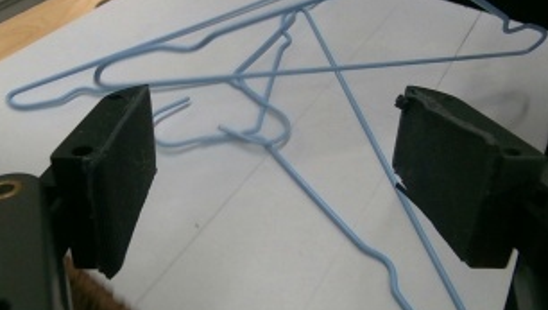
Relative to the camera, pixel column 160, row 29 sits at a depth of 440 mm.
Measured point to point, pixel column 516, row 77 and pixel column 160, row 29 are 393 mm apart.
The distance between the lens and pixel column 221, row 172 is 321 mm.
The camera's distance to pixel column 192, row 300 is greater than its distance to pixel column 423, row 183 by 153 mm.
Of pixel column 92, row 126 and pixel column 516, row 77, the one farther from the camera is pixel column 516, row 77.
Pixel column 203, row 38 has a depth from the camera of 434 mm.
